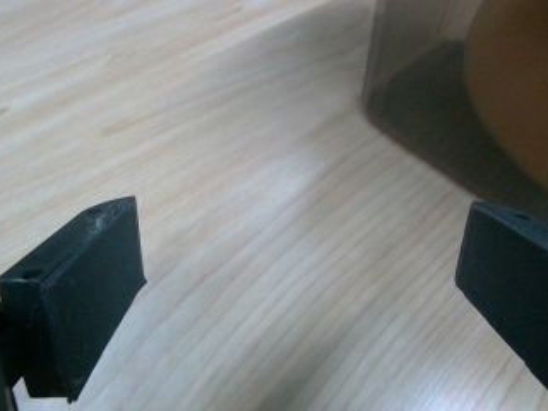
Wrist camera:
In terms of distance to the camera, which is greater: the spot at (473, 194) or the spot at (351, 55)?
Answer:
The spot at (351, 55)
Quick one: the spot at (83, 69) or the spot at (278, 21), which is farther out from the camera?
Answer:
The spot at (278, 21)
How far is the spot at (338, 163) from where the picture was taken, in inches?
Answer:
7.7 in
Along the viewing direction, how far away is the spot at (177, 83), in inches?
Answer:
9.0 in
